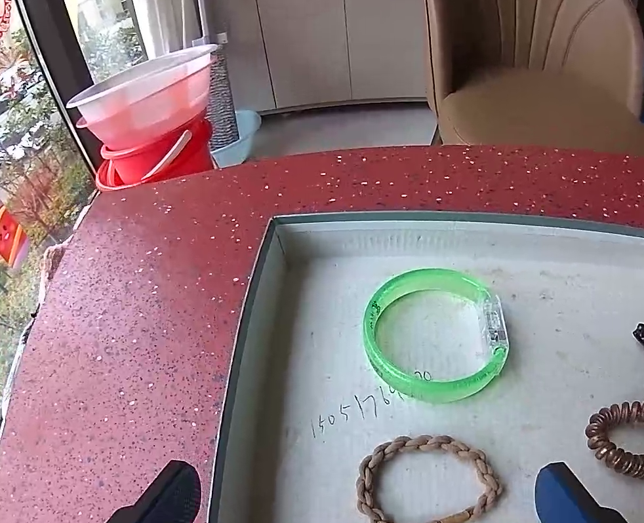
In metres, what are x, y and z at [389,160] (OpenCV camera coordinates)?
(0.054, -0.086, 0.329)

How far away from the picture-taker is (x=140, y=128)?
0.837 m

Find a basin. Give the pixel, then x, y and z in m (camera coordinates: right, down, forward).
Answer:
[145, 122], at (-0.404, -0.334, 0.835)

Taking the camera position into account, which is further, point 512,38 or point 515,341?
point 512,38

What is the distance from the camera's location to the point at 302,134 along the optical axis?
1475 millimetres

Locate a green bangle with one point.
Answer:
(431, 335)

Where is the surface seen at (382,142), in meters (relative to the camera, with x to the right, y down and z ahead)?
(0.200, -0.426, 1.378)

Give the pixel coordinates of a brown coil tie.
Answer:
(641, 437)

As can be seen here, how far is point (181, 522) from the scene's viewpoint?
0.086 metres

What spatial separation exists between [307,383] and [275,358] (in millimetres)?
23

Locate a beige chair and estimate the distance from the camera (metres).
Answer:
[532,57], 0.802 metres

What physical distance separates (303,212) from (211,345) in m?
0.120

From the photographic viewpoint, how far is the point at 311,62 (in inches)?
54.67

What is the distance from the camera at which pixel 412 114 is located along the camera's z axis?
1.508 m

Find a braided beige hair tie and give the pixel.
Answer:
(428, 487)

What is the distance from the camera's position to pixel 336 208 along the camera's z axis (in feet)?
0.962

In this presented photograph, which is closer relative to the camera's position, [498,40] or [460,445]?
[460,445]

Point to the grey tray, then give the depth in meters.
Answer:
(231,398), 0.163 meters

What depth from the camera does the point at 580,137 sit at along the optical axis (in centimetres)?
57.8

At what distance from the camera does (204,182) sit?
347mm

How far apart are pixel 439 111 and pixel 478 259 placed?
54.6 cm

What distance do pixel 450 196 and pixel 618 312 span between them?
144 millimetres

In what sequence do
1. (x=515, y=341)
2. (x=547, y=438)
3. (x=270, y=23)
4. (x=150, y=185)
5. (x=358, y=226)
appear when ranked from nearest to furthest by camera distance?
(x=547, y=438)
(x=515, y=341)
(x=358, y=226)
(x=150, y=185)
(x=270, y=23)
